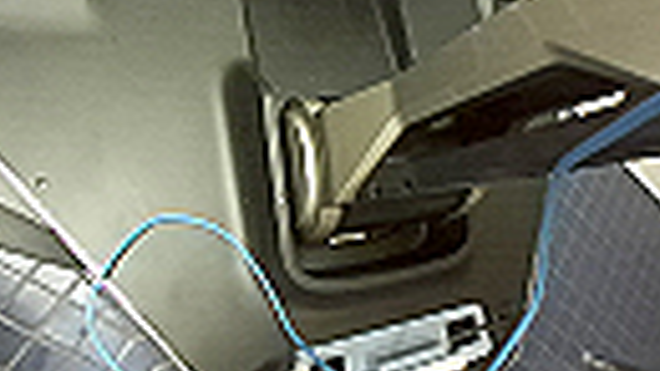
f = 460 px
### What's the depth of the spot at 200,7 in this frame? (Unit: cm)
45.3 cm.

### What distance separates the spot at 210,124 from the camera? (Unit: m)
0.420 m.

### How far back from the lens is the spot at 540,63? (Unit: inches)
7.6 in.

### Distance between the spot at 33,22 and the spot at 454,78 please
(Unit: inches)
14.1 in.

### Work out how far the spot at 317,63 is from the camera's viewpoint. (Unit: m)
0.525 m.

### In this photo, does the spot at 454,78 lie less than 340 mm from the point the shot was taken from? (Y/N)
Y.

